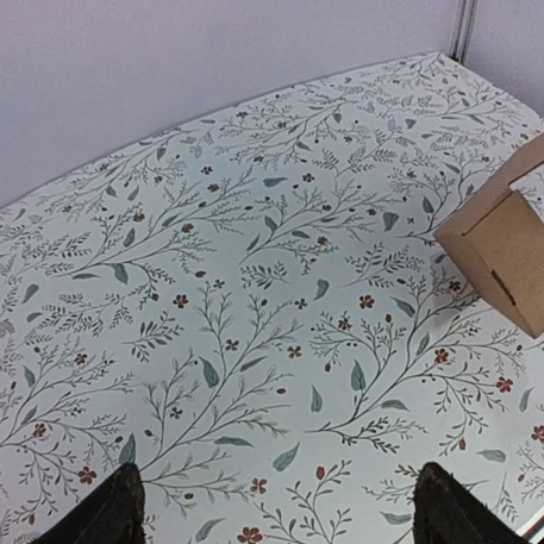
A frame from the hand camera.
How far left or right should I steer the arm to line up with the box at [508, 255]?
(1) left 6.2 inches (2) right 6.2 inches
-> 2
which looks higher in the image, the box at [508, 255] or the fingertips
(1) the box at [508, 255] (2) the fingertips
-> 1
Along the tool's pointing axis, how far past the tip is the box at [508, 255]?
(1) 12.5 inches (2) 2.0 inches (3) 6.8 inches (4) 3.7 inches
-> 3
